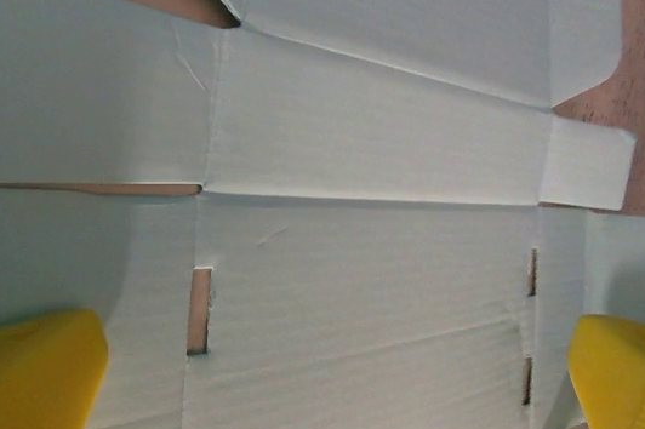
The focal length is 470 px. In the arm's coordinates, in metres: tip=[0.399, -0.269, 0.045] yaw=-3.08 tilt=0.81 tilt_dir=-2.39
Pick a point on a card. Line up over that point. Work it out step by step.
Card: at (376, 116)
Going straight down, the gripper lands at: (251, 300)
Offset right in the picture ~ 0.042 m
Offset up in the picture ~ 0.049 m
Picture right, in the arm's axes = (cos(yaw), sin(yaw)) = (cos(-3.08), sin(-3.08)) = (-0.998, -0.062)
Picture up, in the arm's axes = (-sin(yaw), cos(yaw)) = (0.062, -0.998)
Move = offset right * picture right + offset up * picture up = 0.042 * (-0.998, -0.062) + 0.049 * (0.062, -0.998) = (-0.039, -0.052) m
New position = tip + move = (0.399, -0.269) + (-0.039, -0.052) = (0.360, -0.321) m
Distance to move = sqrt((-0.039)**2 + (-0.052)**2) = 0.065 m
Lined up already (within 0.02 m)? 0.065 >= 0.02, so no
